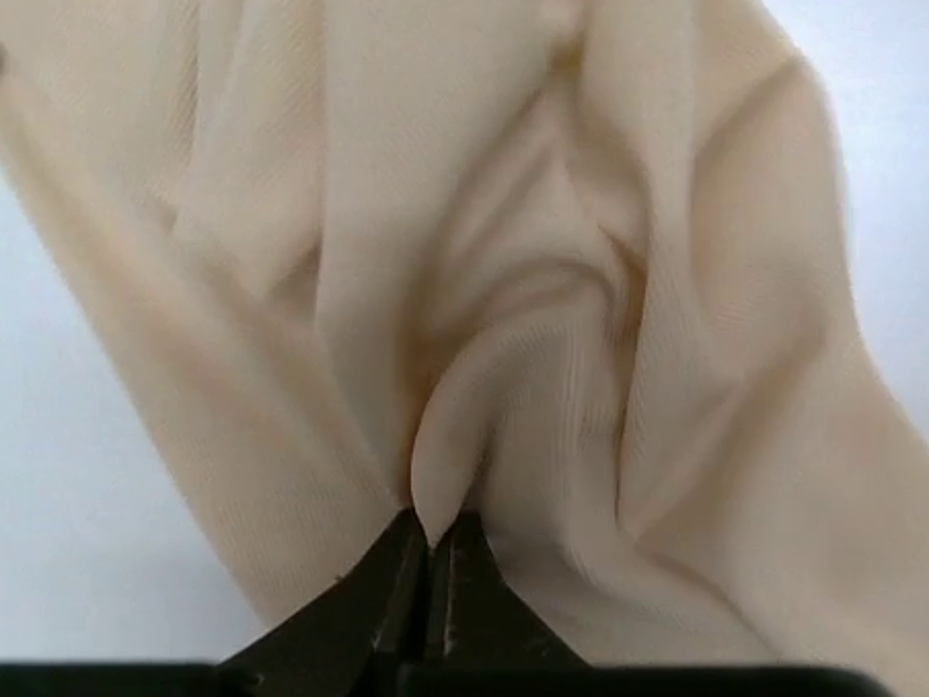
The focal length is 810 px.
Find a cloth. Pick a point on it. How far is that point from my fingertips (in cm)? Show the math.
Where the fingertips would meet: pixel (436, 532), depth ~ 14.9 cm
Cloth: pixel (432, 227), depth ~ 12.3 cm
Forward = object depth - fingertip depth = 12.3 - 14.9 = -2.6 cm
Right of the fingertips ~ 0.0 cm
Down from the fingertips ~ -4.9 cm
Straight-line distance = sqrt(forward**2 + right**2 + down**2) = sqrt((-2.6)**2 + 0.0**2 + (-4.9)**2) = 5.5 cm
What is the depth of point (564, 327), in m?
0.12
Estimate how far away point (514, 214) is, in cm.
12.4
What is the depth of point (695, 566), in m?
0.13
